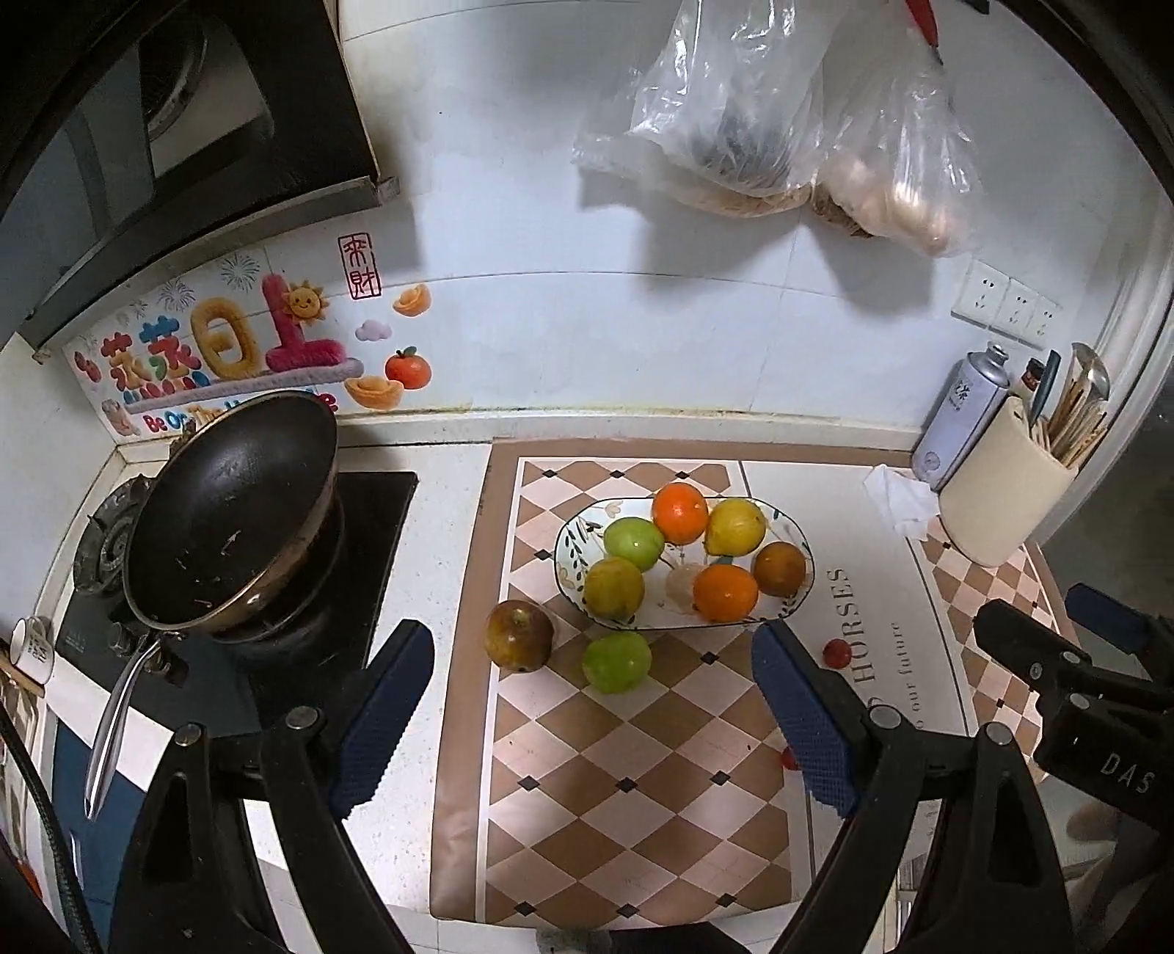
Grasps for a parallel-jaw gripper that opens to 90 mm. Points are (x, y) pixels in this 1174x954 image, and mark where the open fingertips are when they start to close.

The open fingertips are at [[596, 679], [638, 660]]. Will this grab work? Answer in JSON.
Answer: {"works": false, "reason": "too_narrow"}

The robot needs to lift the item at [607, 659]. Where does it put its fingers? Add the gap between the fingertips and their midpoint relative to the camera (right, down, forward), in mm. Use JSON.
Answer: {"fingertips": [[572, 659], [659, 676]], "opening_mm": 79, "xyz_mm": [23, 150, 380]}

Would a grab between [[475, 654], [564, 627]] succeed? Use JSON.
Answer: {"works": true}

